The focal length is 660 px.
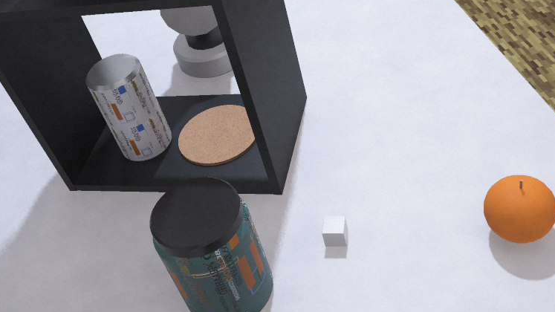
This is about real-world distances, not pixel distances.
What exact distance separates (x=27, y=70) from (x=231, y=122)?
246 millimetres

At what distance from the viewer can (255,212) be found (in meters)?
0.725

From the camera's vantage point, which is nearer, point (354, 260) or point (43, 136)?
point (354, 260)

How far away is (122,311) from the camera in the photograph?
0.669 m

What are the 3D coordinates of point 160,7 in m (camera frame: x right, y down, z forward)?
(-0.104, -0.132, 0.579)

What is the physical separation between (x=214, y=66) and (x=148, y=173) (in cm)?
19.3

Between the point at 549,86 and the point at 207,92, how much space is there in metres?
1.540

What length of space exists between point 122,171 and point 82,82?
12.7cm

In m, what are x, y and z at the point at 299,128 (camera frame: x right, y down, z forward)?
(0.027, -0.034, 0.806)

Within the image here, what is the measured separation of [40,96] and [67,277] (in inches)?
8.13

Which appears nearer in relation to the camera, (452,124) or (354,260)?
(354,260)

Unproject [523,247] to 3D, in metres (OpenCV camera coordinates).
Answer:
(0.230, 0.085, 0.626)

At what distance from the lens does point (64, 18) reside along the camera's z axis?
0.785 meters

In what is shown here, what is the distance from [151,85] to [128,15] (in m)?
0.214

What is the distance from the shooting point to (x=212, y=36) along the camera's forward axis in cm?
89.5

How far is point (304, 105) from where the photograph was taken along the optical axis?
830mm

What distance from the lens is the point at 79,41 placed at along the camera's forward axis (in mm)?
817

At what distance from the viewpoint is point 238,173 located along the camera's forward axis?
0.759m

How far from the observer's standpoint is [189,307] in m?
0.625

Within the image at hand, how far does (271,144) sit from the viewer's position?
0.697 metres
